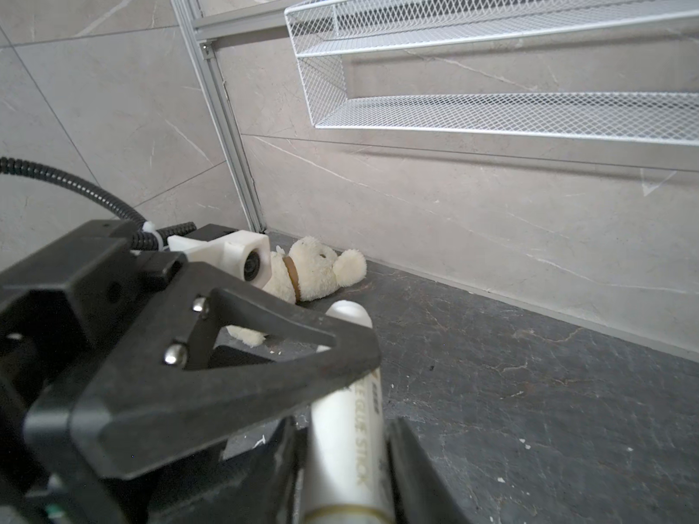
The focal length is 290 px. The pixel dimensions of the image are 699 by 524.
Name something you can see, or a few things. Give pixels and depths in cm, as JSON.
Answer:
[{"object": "white teddy bear", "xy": [314, 272], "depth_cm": 51.9}, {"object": "white glue stick", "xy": [344, 453], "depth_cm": 7.7}]

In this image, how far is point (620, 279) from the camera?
0.429 m

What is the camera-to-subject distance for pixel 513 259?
498 mm

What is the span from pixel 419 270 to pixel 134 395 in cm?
58.4

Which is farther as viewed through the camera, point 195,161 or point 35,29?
point 195,161

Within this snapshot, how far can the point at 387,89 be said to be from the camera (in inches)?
18.20

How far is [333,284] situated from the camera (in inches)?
21.32

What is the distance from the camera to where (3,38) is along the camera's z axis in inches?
15.64

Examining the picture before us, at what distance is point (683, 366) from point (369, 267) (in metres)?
0.474

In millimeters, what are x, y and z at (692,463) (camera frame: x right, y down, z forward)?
(367, 201, 323)

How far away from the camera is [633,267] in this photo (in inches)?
16.31

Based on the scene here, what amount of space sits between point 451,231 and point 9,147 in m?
0.703

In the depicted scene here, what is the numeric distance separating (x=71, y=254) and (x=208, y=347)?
46 millimetres

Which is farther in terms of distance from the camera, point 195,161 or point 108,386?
point 195,161

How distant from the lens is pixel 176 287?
0.326 feet

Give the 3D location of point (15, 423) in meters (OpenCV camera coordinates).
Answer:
(-0.070, 0.032, 0.060)

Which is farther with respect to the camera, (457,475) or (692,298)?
(692,298)

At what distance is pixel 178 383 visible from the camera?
0.230ft
